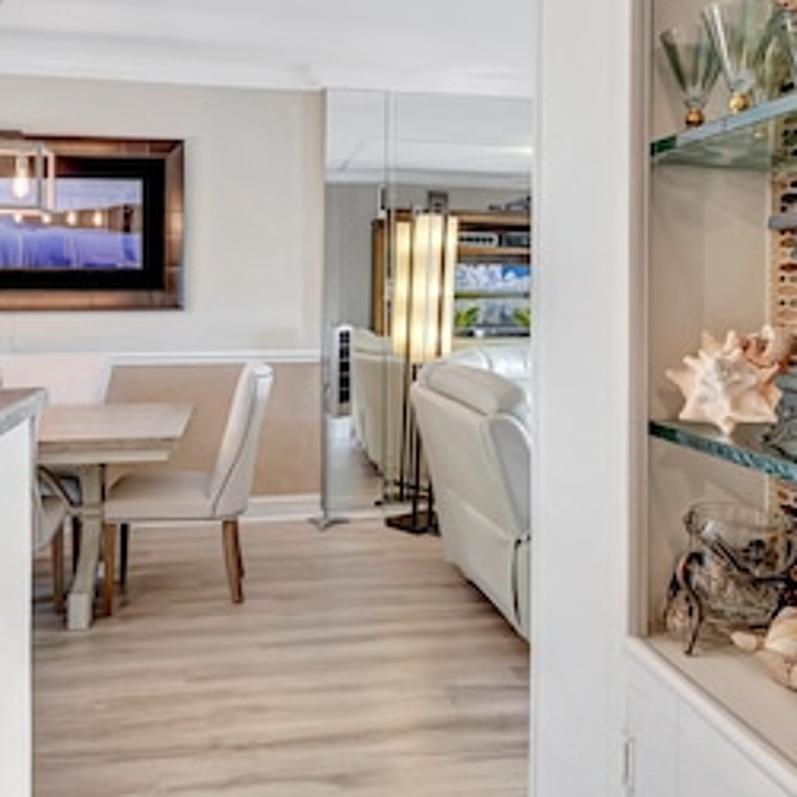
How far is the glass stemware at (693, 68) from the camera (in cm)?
127.9
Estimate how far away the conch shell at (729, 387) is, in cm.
118.0
